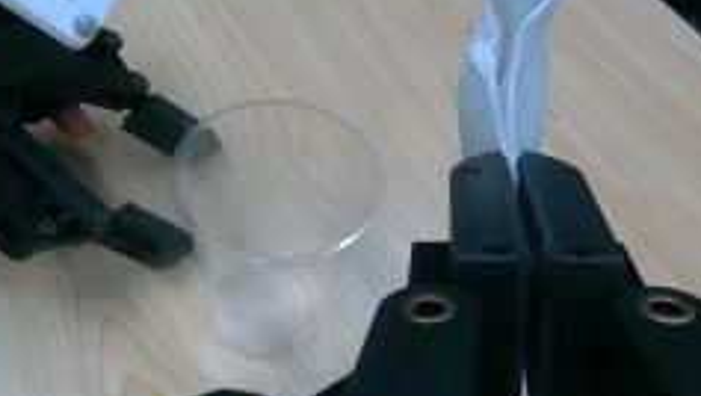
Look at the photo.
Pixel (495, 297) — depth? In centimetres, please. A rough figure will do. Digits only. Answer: 8
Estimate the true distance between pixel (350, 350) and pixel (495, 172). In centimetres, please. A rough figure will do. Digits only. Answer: 20
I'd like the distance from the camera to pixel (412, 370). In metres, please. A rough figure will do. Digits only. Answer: 0.06
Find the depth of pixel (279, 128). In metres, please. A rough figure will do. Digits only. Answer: 0.25
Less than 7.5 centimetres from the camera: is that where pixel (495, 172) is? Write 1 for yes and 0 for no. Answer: 0
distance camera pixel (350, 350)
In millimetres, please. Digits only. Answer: 285
